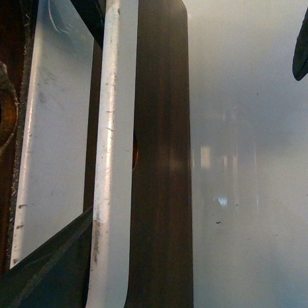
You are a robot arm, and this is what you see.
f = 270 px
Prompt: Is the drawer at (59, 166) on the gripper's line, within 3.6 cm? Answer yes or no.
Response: no

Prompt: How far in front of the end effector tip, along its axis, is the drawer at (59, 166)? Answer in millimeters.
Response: Close to 8 mm.

